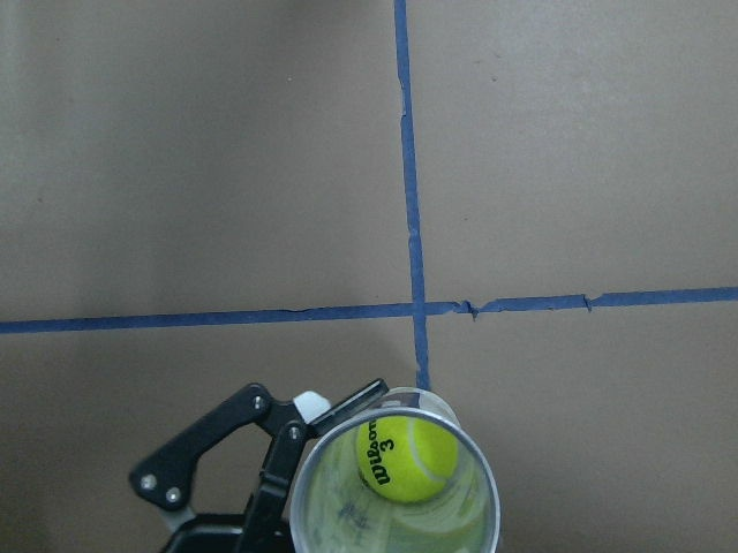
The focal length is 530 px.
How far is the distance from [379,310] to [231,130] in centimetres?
20.2

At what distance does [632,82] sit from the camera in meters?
0.430

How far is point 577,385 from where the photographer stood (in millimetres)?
395

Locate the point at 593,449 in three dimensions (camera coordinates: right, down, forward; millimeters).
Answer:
(162, 127, 387)

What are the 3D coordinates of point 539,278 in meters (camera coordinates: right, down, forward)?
(0.130, 0.003, 0.411)

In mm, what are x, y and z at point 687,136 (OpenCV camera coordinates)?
(249, -109, 418)

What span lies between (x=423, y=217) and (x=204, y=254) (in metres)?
0.183

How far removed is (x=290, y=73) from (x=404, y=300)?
22.1cm

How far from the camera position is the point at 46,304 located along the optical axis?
0.449m

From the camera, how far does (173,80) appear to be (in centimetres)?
47.2

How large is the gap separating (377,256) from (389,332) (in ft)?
0.202

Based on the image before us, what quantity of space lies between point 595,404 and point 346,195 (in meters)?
0.250

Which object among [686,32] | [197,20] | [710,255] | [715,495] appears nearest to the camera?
[715,495]

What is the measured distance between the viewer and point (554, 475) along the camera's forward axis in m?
0.387

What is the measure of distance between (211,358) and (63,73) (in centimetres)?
30.0

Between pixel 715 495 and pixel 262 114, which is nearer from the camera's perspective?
pixel 715 495

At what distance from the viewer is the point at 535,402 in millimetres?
396

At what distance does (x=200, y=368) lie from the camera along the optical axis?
0.426 metres

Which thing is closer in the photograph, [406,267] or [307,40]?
[406,267]

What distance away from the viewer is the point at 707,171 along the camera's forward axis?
1.352 feet

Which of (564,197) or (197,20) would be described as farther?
(197,20)

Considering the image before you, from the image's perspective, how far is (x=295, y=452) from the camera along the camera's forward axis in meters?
0.216

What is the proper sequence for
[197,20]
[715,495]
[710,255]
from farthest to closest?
[197,20], [710,255], [715,495]
